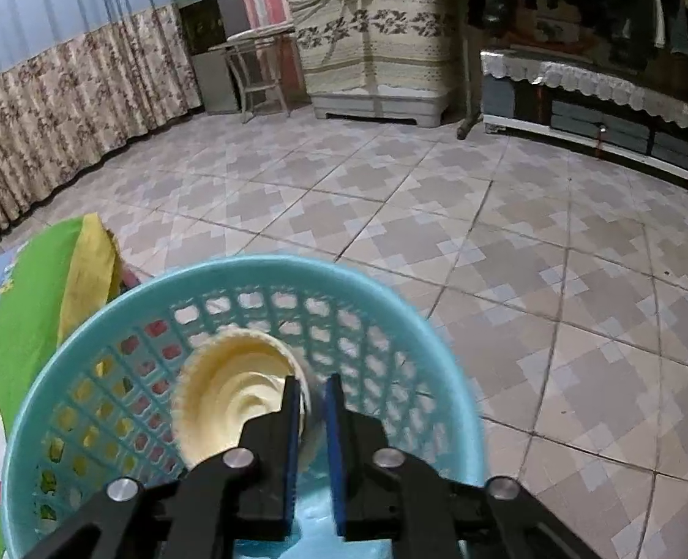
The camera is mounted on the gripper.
Q: Does point (515, 210) fall at a range of less than 20 inches from the camera?
A: Yes
B: No
A: B
Q: At what distance from the camera does point (159, 436) appear?
A: 10 inches
B: 20 inches
A: A
Q: Give me the difference in range between point (348, 231) and point (54, 398), the first being farther.
A: 93 inches
B: 147 inches
C: 59 inches
D: 38 inches
A: D
Q: What's the depth to point (276, 316)?
A: 10 inches
B: 21 inches
A: A
